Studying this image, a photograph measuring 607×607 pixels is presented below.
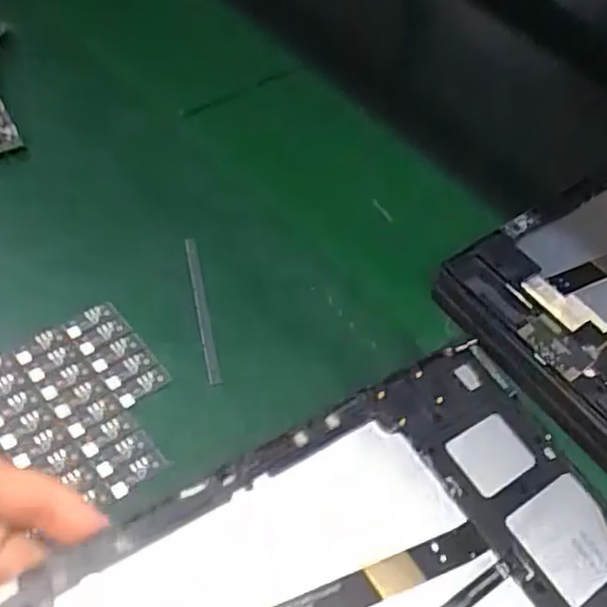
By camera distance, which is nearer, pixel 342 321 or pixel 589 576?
pixel 589 576

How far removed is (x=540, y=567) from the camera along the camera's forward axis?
25.6cm

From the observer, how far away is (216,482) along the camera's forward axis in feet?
0.84

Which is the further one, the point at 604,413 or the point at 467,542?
the point at 604,413

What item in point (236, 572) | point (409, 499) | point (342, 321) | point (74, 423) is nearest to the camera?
point (236, 572)

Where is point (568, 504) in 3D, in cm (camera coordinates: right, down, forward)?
(11.0, 8.3, 27.5)

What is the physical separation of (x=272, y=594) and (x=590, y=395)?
0.18m

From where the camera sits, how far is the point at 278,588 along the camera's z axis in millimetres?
236

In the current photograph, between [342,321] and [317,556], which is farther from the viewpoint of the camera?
[342,321]

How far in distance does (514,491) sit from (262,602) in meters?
0.11

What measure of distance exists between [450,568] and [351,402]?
0.07m

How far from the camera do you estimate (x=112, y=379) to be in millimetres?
339

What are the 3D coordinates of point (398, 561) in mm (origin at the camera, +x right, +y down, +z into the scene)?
(35, 95, 250)

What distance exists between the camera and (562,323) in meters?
0.35

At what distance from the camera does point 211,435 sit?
0.33 m

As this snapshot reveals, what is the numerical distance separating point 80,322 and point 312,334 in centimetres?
11.4

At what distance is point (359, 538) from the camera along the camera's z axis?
0.825 ft

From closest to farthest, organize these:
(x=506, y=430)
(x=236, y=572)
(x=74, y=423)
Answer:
(x=236, y=572) → (x=506, y=430) → (x=74, y=423)

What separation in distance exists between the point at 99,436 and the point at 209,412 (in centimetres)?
4.9

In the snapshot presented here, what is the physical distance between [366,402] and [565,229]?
186 mm

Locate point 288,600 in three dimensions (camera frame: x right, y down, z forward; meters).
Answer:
(-0.005, 0.102, 0.235)

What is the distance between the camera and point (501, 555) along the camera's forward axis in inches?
10.09

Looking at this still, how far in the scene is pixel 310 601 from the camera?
0.24 metres
